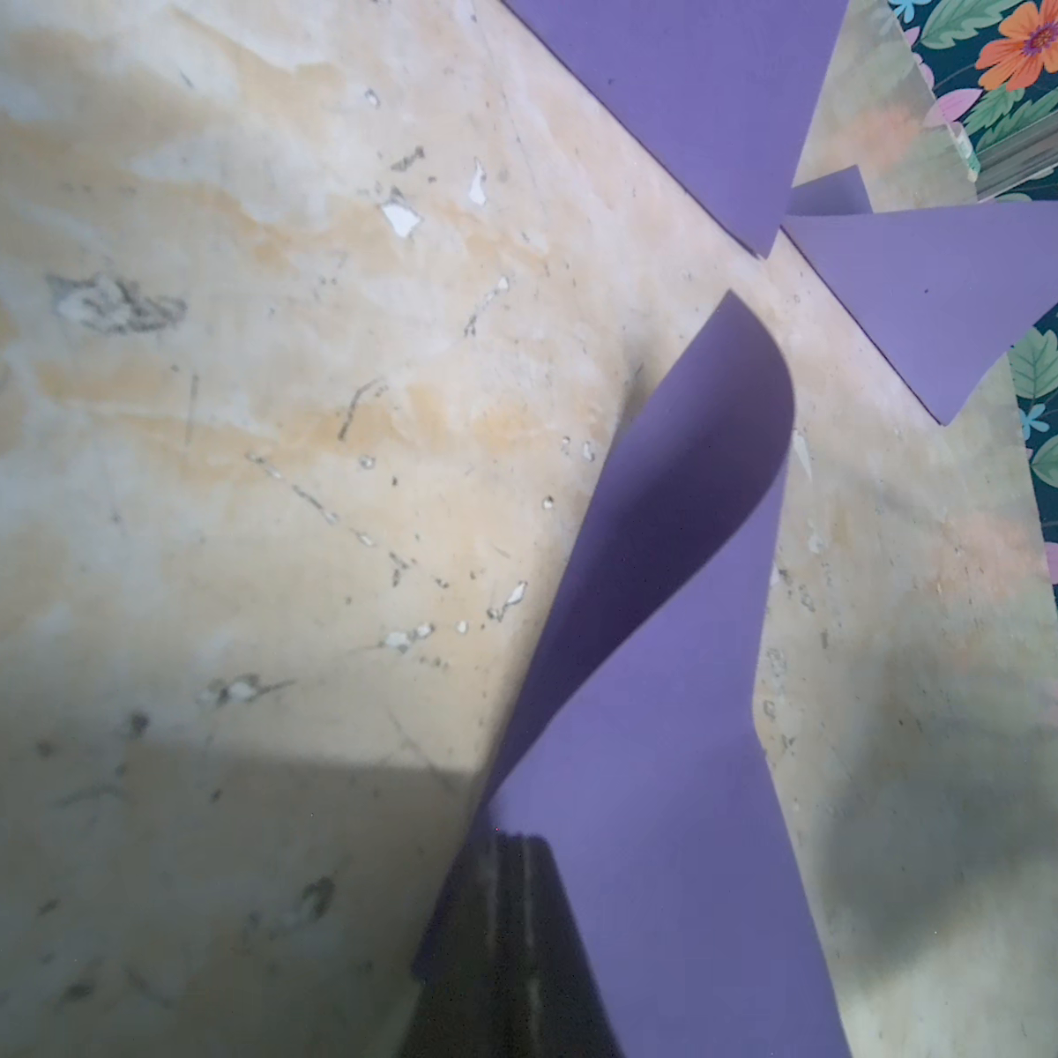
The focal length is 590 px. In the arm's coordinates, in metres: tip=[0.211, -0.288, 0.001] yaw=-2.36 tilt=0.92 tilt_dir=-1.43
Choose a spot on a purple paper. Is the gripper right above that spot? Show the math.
Purple paper: pixel (705, 75)
Where the gripper would land: (518, 865)
Gap right in the image ≈ 0.062 m
Gap up in the image ≈ 0.183 m
Image right, in the arm's axes = (cos(yaw), sin(yaw)) = (cos(-2.36), sin(-2.36)) = (-0.710, -0.704)
Image up, in the arm's axes = (-sin(yaw), cos(yaw)) = (0.704, -0.710)
Move = gap right × image right + gap up × image up = 0.062 × (-0.710, -0.704) + 0.183 × (0.704, -0.710) = (0.085, -0.174) m
New position = tip + move = (0.211, -0.288) + (0.085, -0.174) = (0.296, -0.462) m
Length of the move = √(0.085² + (-0.174)²) = 0.194 m
Lined up (within 0.02 m)? 0.194 ≥ 0.02, so no
